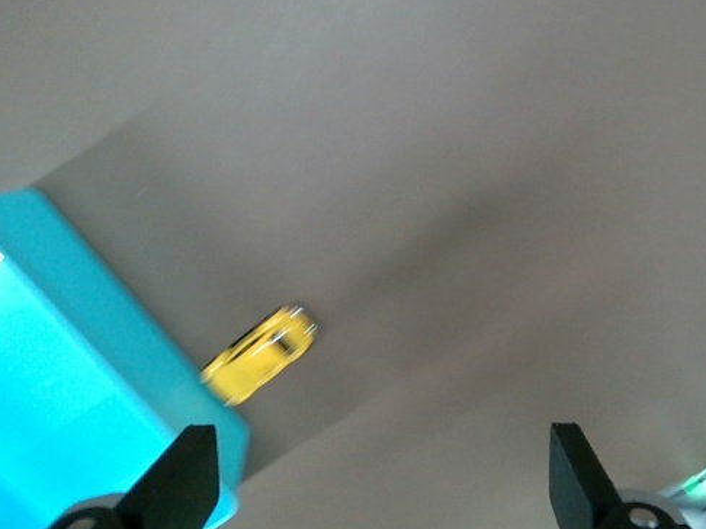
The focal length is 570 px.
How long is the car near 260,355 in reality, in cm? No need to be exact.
12cm
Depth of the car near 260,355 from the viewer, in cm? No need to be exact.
51cm
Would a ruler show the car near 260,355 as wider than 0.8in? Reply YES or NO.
YES
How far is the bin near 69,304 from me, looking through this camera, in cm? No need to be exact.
41cm
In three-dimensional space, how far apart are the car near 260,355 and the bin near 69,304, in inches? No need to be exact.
6in
